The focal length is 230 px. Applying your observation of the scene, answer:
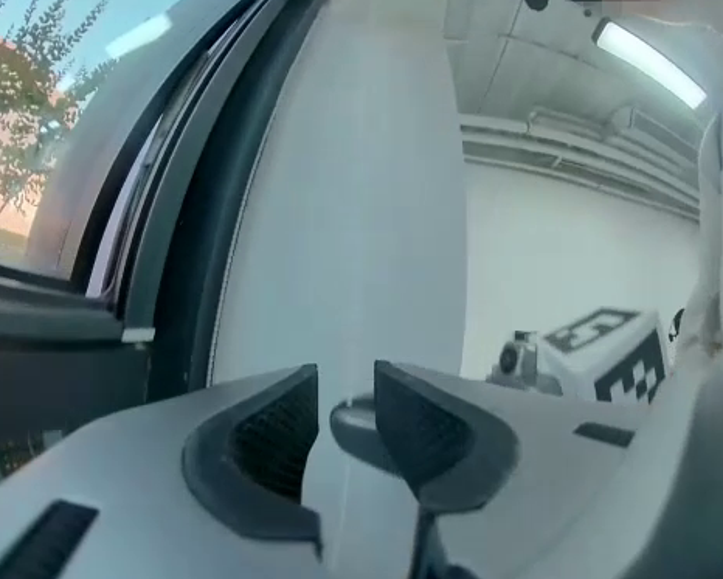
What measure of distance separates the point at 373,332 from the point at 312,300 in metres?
0.061

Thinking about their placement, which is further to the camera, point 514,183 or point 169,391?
point 514,183

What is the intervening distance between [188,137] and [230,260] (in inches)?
5.02

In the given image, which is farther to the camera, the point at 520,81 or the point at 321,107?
the point at 520,81

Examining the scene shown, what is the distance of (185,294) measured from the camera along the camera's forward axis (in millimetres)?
178

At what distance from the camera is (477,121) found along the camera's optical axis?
1.321m

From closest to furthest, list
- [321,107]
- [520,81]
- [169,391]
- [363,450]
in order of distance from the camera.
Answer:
[363,450], [169,391], [321,107], [520,81]

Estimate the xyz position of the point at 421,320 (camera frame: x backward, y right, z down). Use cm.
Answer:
(-20.1, 5.1, 2.7)

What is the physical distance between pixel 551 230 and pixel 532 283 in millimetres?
537

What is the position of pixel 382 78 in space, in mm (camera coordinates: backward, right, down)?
(-228, 33, -267)

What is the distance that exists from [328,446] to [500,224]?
2.052m

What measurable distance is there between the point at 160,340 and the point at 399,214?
0.254 meters

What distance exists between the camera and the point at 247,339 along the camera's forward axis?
0.209m

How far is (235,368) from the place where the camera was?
20.6 cm

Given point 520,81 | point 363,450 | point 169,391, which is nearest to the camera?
point 363,450

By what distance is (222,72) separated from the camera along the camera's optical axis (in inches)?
6.35

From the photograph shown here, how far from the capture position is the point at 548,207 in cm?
174.4

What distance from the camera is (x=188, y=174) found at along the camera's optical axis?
168mm

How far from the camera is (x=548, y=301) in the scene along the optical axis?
166.3 cm

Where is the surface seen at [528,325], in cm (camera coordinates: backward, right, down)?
(-165.2, 129.1, 30.8)

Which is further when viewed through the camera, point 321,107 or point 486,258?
point 486,258

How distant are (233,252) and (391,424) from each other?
0.679 ft

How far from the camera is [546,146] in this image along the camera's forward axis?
142.6 cm
